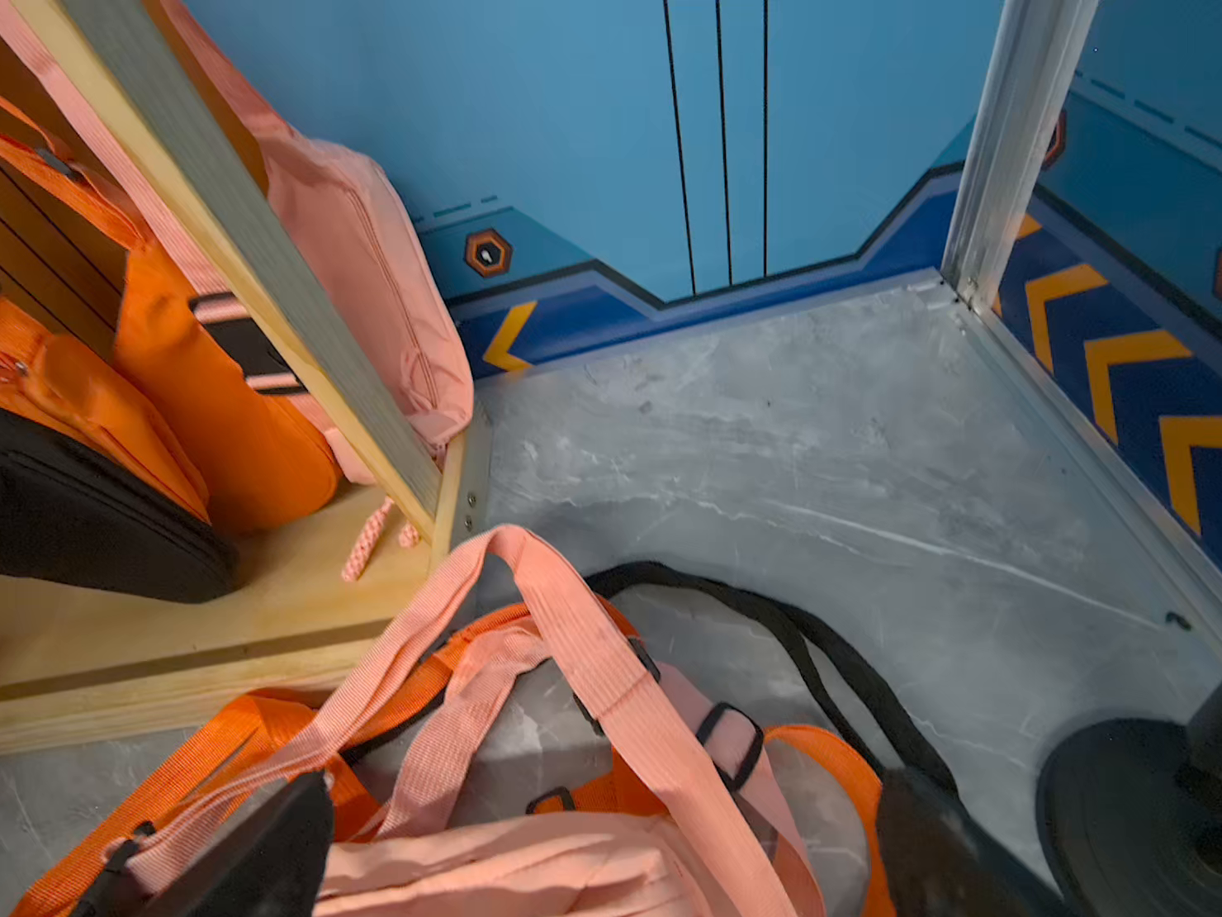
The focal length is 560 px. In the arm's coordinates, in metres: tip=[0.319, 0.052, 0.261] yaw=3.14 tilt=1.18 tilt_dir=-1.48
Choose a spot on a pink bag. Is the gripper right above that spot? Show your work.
Pink bag: at (499, 901)
Going straight down, the gripper lands at: (703, 913)
Gap right in the picture ≈ -0.083 m
Gap up in the picture ≈ 0.003 m
Picture right, in the arm's axes = (cos(yaw), sin(yaw)) = (cos(3.14), sin(3.14)) = (-1.000, 0.002)
Picture up, in the arm's axes = (-sin(yaw), cos(yaw)) = (-0.002, -1.000)
Move = gap right × picture right + gap up × picture up = -0.083 × (-1.000, 0.002) + 0.003 × (-0.002, -1.000) = (0.083, -0.003) m
Target = tip + move = (0.319, 0.052) + (0.083, -0.003) = (0.402, 0.049) m
Length of the move = √(0.083² + (-0.003)²) = 0.083 m
Lined up (within 0.02 m)? 0.083 ≥ 0.02, so no
